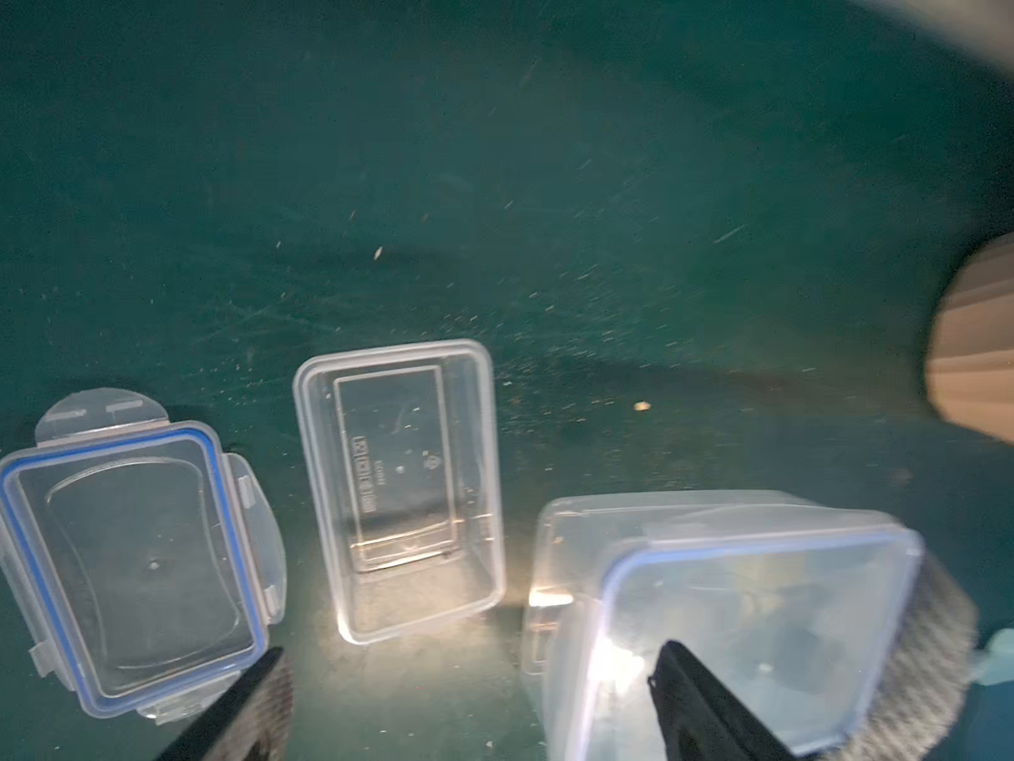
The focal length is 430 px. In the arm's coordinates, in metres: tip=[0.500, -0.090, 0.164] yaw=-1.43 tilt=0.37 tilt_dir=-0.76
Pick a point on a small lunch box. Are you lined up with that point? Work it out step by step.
Small lunch box: pixel (398, 487)
Where the gripper would land: (394, 446)
Gap right in the image ≈ 0.002 m
Gap up in the image ≈ -0.022 m
Image right, in the arm's axes = (cos(yaw), sin(yaw)) = (cos(-1.43), sin(-1.43)) = (0.140, -0.990)
Image up, in the arm's axes = (-sin(yaw), cos(yaw)) = (0.990, 0.140)
Move = gap right × image right + gap up × image up = 0.002 × (0.140, -0.990) + (-0.022) × (0.990, 0.140) = (-0.021, -0.005) m
Goal = tip + move = (0.500, -0.090) + (-0.021, -0.005) = (0.479, -0.095) m
Length of the move = √((-0.021)² + (-0.005)²) = 0.022 m
Lined up (within 0.02 m)? 0.022 ≥ 0.02, so no
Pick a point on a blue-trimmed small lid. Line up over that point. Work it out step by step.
Blue-trimmed small lid: pixel (129, 566)
Where the gripper would land: (394, 446)
Gap right in the image ≈ -0.131 m
Gap up in the image ≈ -0.045 m
Image right, in the arm's axes = (cos(yaw), sin(yaw)) = (cos(-1.43), sin(-1.43)) = (0.140, -0.990)
Image up, in the arm's axes = (-sin(yaw), cos(yaw)) = (0.990, 0.140)
Move = gap right × image right + gap up × image up = -0.131 × (0.140, -0.990) + (-0.045) × (0.990, 0.140) = (-0.063, 0.123) m
Goal = tip + move = (0.500, -0.090) + (-0.063, 0.123) = (0.437, 0.033) m
Length of the move = √((-0.063)² + 0.123²) = 0.138 m
Lined up to begin with (within 0.02 m)? 0.138 ≥ 0.02, so no
